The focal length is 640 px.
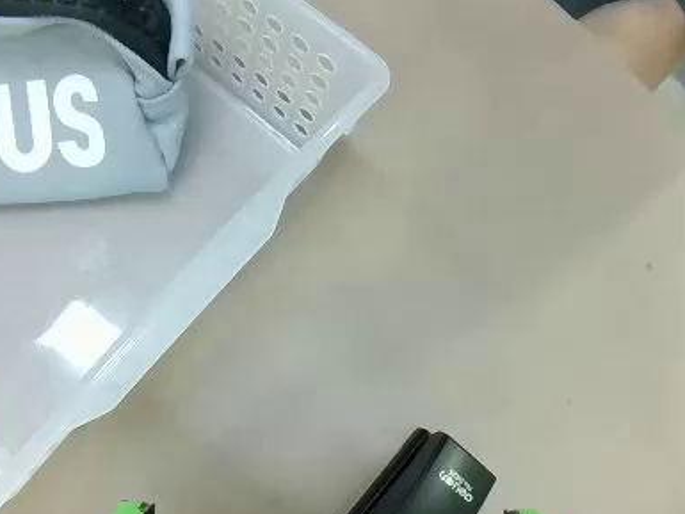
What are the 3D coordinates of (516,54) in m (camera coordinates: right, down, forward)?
(0.092, -0.108, 0.321)

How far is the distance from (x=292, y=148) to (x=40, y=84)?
4.41 inches

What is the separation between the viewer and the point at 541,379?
275mm

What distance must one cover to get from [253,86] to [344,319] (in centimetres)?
10.5

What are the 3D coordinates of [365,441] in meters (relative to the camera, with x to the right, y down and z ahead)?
(0.010, 0.074, 0.252)

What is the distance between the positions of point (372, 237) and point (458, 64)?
0.105m

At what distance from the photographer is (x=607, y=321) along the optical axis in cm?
29.0

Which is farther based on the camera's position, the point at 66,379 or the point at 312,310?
the point at 312,310

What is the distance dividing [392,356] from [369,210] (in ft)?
0.209

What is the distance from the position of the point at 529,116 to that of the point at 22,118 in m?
0.233

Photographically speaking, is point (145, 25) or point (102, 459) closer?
point (145, 25)

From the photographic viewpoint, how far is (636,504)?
27.0 centimetres

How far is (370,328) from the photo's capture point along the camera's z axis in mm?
265

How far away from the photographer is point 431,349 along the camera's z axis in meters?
0.268

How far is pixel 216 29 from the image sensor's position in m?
0.245

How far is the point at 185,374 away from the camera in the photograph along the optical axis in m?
0.245

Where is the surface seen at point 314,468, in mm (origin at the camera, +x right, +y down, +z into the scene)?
(-11, 84, 245)

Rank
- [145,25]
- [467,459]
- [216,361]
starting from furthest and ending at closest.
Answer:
[216,361] → [467,459] → [145,25]

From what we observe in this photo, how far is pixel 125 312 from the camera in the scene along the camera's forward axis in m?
0.246

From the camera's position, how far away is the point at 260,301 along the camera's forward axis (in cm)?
25.9

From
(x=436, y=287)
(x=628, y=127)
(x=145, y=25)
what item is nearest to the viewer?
(x=145, y=25)

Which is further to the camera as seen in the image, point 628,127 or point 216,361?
point 628,127

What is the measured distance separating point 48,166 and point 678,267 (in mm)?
302
